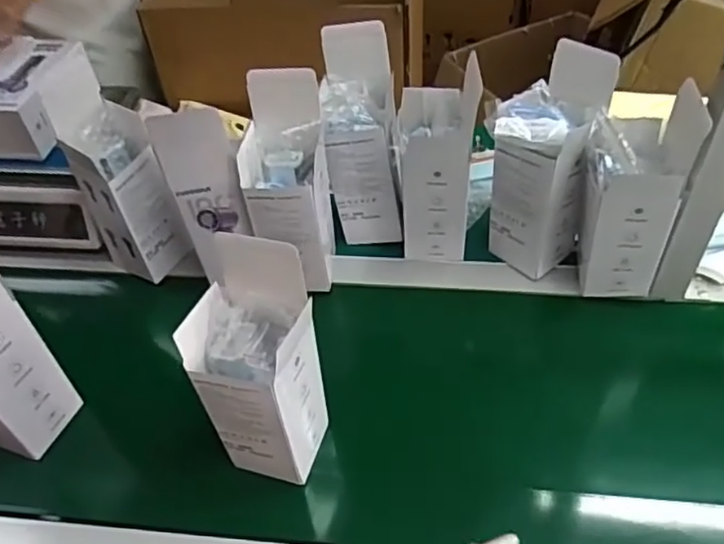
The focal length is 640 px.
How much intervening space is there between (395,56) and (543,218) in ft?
1.144

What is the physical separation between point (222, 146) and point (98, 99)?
16.9 centimetres

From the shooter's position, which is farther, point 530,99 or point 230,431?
point 530,99

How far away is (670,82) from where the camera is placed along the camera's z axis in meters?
1.190

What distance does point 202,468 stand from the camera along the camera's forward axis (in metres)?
0.681

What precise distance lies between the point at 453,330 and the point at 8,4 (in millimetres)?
684

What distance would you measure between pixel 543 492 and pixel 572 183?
1.807 feet

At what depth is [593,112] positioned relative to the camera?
621mm

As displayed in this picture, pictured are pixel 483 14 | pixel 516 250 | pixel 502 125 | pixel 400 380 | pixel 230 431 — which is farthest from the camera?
pixel 483 14

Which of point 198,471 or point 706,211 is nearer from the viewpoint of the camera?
point 706,211

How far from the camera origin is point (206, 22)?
3.103 ft

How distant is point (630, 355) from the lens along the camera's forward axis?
86.9 centimetres

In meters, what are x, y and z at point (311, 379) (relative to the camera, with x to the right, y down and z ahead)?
(-0.044, 0.094, 0.554)

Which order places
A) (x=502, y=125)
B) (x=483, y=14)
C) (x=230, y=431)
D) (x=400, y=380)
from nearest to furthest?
(x=230, y=431), (x=502, y=125), (x=400, y=380), (x=483, y=14)

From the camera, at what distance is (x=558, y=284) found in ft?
2.401

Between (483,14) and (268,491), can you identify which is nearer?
(268,491)

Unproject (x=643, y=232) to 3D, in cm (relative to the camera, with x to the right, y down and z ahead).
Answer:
(27.4, -3.8, 61.7)

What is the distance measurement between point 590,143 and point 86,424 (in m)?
0.737

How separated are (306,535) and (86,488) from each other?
382mm

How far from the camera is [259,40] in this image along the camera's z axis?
3.231 ft

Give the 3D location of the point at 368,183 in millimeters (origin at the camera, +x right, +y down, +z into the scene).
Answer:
(7, -101, 726)

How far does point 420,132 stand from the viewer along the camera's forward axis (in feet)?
2.211

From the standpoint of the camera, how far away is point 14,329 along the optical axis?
22.09 inches
